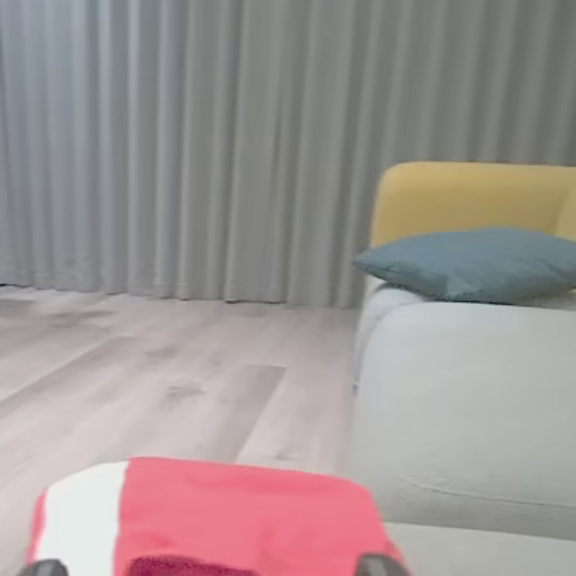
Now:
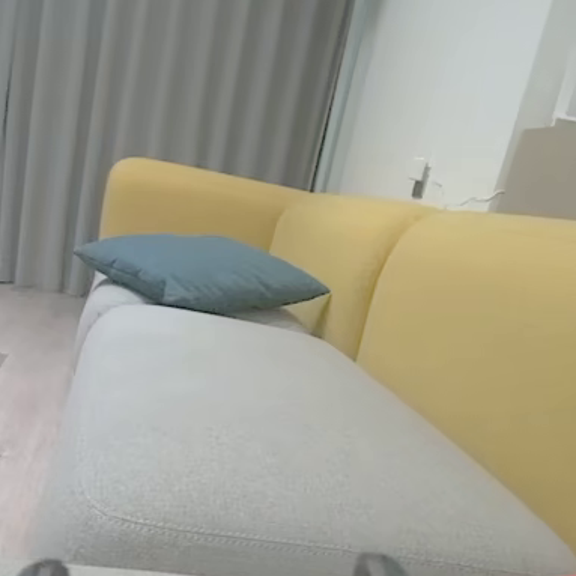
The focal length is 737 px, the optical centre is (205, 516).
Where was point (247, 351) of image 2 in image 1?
[541, 335]
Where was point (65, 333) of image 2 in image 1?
[340, 343]
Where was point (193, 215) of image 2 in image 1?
[468, 211]
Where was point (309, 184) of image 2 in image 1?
out of view
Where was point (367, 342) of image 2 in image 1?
out of view
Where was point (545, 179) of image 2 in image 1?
out of view
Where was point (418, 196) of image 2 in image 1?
out of view
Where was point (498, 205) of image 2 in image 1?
out of view
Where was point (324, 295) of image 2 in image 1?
out of view
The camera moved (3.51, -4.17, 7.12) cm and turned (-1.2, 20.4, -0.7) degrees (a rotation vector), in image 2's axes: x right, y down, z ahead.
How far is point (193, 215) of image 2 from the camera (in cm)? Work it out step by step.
In image 1: (468, 211)
Lens distortion: small
Corrected for the turn = (468, 211) rotated by (1.2, -20.4, 0.7) degrees = (200, 213)
Parallax in x = 200 - 193 = 7 px, too small to triangulate
Depth by eye ≈ 268.8 cm
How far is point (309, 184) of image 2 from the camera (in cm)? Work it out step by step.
In image 1: out of view, so can't triangulate
Depth by eye ≈ 349.8 cm
